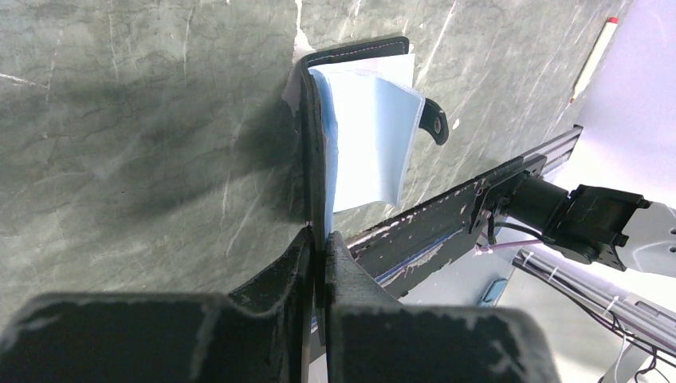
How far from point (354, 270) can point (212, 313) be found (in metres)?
0.07

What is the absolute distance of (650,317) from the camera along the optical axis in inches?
25.07

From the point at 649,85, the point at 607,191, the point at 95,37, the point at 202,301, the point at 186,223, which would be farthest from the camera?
the point at 649,85

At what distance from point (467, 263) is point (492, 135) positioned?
233mm

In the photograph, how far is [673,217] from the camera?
1.091ft

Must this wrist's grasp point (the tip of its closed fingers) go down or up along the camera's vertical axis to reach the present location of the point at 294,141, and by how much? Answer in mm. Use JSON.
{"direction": "up", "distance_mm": 45}

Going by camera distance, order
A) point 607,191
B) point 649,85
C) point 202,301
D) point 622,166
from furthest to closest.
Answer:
point 622,166
point 649,85
point 607,191
point 202,301

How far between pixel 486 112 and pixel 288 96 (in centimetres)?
23.3

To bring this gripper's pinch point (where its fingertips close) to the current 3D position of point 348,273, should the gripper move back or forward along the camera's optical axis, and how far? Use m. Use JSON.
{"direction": "back", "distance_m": 0.054}

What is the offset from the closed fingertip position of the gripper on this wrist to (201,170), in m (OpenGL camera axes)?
(-0.054, 0.028, -0.004)

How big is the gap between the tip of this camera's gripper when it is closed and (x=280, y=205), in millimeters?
55

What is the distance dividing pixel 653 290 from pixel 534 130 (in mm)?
474

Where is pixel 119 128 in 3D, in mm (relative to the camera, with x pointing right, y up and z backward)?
(-79, 24, -123)

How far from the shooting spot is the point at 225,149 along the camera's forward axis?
15.7 cm

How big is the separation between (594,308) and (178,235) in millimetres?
817

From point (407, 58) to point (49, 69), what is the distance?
6.78 inches

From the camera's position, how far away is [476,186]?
15.35 inches

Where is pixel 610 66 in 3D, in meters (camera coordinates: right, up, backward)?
(0.466, 0.216, -0.579)

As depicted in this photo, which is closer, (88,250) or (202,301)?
(202,301)

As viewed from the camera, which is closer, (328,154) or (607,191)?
(328,154)

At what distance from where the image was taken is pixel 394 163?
21.0cm

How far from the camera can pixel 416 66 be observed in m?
0.22

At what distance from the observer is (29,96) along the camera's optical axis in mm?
103

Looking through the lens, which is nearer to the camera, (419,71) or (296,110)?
(296,110)

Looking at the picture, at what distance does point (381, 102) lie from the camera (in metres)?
0.18

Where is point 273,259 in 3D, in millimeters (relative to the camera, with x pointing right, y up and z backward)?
(-40, -41, -214)

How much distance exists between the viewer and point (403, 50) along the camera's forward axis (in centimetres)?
20.1
